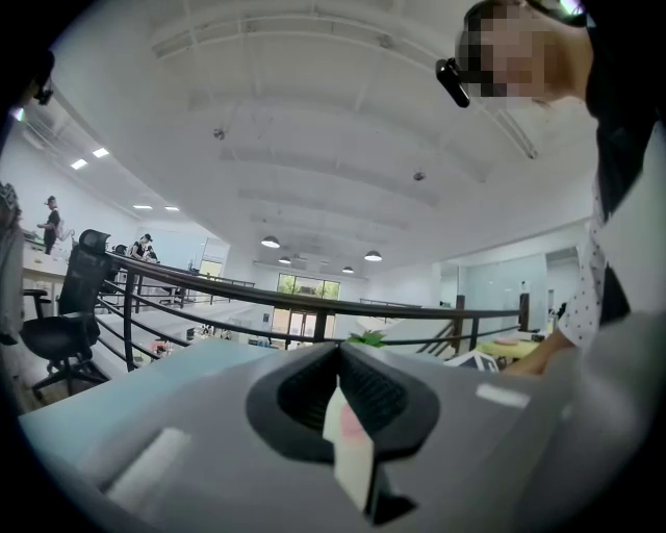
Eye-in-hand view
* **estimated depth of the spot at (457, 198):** 323 cm
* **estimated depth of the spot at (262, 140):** 251 cm
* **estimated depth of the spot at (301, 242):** 667 cm
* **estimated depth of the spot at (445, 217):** 363 cm
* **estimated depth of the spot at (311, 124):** 219 cm
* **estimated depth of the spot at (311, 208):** 468 cm
